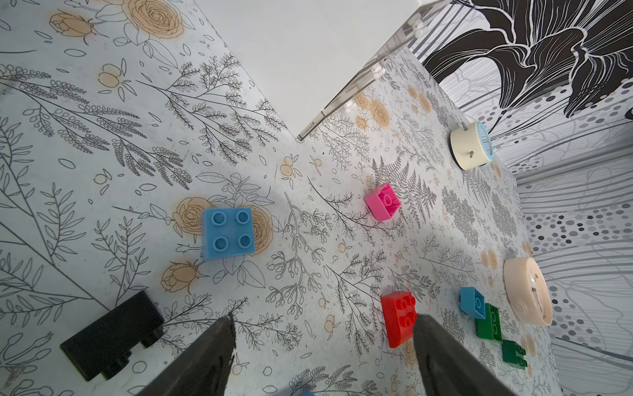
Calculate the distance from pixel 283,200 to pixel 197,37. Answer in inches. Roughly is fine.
approx 6 in
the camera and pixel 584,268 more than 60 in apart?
no
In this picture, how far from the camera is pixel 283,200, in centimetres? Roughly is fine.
21 cm from the camera.
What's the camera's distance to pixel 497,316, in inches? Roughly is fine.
It's 14 in away.
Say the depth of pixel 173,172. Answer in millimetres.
Roughly 162 mm.
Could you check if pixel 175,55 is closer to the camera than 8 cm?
no
